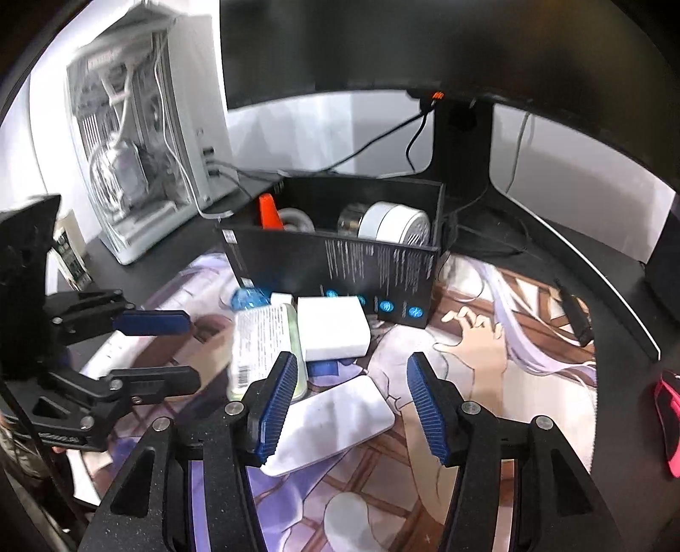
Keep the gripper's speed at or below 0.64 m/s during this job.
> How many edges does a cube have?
Twelve edges
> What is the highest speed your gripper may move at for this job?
The gripper may move at up to 0.64 m/s.
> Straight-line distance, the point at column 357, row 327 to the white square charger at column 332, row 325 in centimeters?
1.7cm
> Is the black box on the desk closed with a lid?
No, the black box is open at the top.
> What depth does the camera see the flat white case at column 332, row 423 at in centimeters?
14.1cm
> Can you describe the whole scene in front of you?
A dark desk holds a large curved monitor, with a white computer case at the left and a mat with a cartoon-style picture in front. An open black box with a few items in it stands on the mat, with several white and pale objects in front of it. Black gripper jaws with blue ribbed pads reach in from the bottom and left.
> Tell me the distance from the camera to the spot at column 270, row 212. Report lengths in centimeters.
18.7cm
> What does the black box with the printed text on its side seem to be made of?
Printed cardboard
